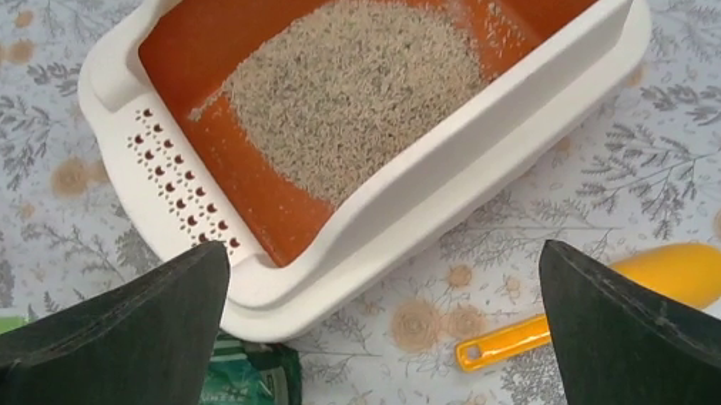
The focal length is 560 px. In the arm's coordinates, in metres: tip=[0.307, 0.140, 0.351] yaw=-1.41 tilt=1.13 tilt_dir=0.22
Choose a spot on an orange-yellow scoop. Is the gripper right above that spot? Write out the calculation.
Orange-yellow scoop: at (690, 273)
Spot straight below the gripper: (445, 305)
Error right in the image ~ 0.190 m
Error up in the image ~ 0.022 m
Image right, in the arm's axes = (cos(yaw), sin(yaw)) = (cos(-1.41), sin(-1.41)) = (0.160, -0.987)
Image up, in the arm's axes = (-sin(yaw), cos(yaw)) = (0.987, 0.160)
Move = error right * image right + error up * image up = 0.190 * (0.160, -0.987) + 0.022 * (0.987, 0.160) = (0.052, -0.184) m
Goal = tip + move = (0.307, 0.140) + (0.052, -0.184) = (0.359, -0.044) m
Length of the move = sqrt(0.052**2 + (-0.184)**2) = 0.191 m
Lined up (within 0.02 m)? 0.191 >= 0.02, so no
